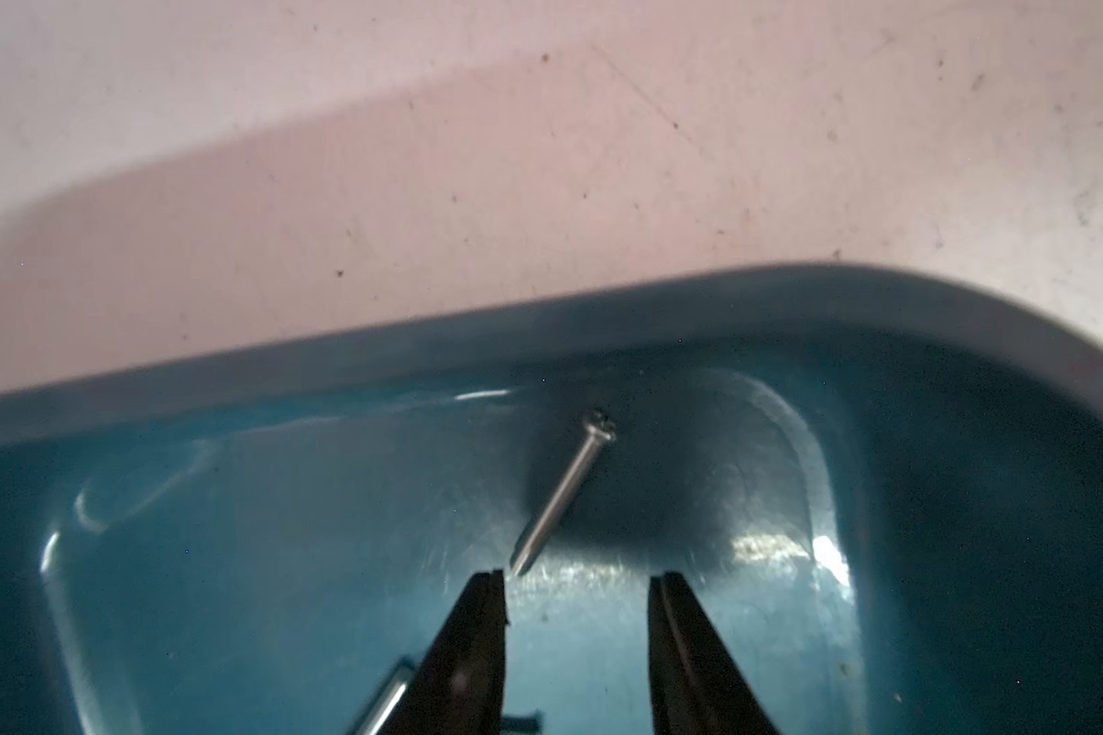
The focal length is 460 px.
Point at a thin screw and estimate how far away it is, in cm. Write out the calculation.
Location: (601, 431)
Edges: (521, 574), (605, 417)
Size in the image = sqrt((605 - 521)^2 + (574 - 417)^2) = 178 px
True size: about 4.5 cm
Depth = focal length * true size / size in the image = 460 * 4.5 / 178 = 11.6 cm
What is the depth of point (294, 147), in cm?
11.5
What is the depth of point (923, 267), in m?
0.10
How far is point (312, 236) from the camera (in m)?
0.12
